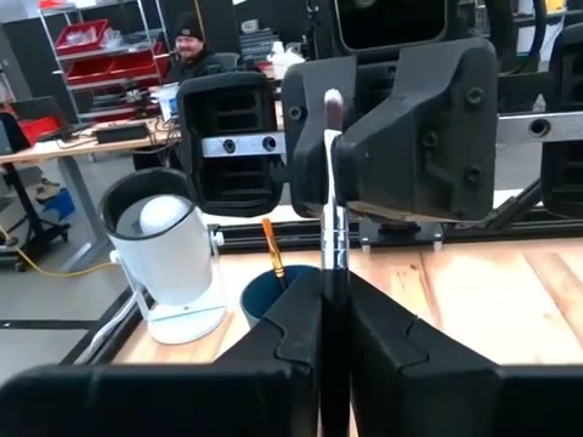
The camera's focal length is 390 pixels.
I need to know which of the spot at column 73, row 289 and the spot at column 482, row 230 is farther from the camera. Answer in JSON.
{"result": "spot at column 73, row 289"}
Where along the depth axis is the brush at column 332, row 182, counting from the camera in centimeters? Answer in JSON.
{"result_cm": 9.4}
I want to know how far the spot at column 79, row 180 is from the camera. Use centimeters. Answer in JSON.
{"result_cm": 262.7}
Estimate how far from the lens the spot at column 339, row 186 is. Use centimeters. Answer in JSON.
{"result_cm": 9.2}
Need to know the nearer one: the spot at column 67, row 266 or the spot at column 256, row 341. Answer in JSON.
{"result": "spot at column 256, row 341"}
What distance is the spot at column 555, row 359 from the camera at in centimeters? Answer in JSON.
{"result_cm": 38.1}
